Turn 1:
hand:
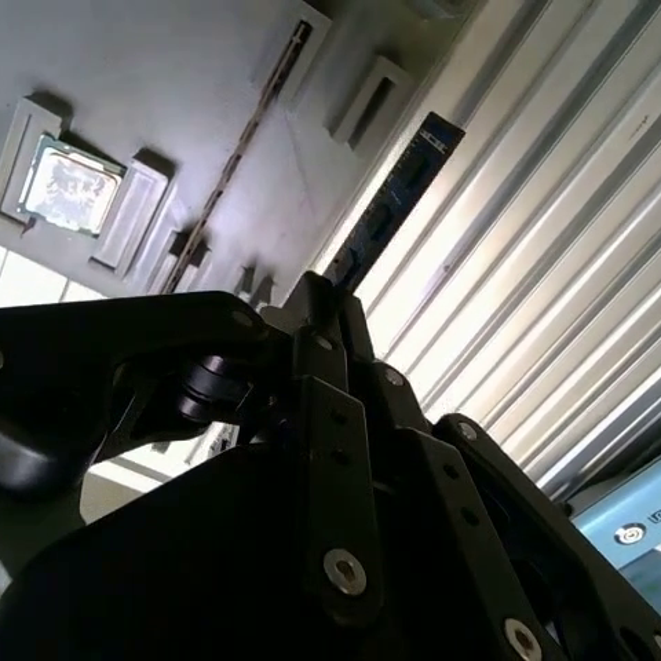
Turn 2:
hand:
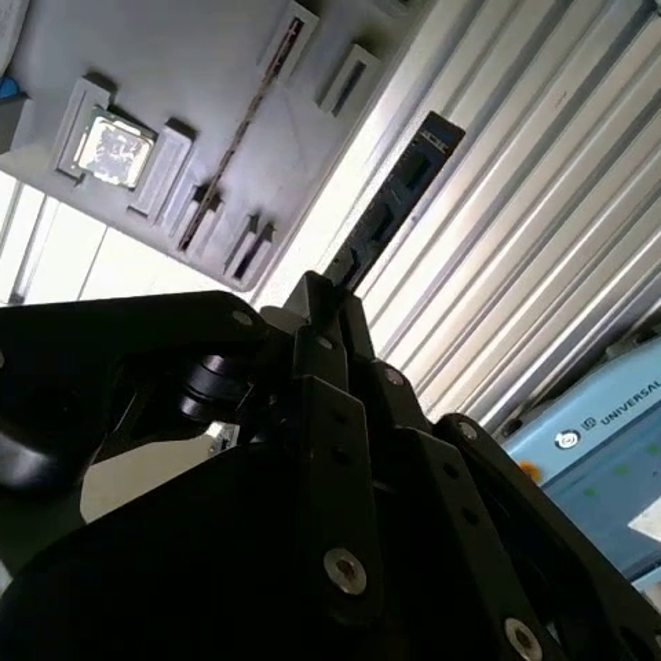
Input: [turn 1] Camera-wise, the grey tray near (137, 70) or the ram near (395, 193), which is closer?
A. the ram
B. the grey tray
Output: A
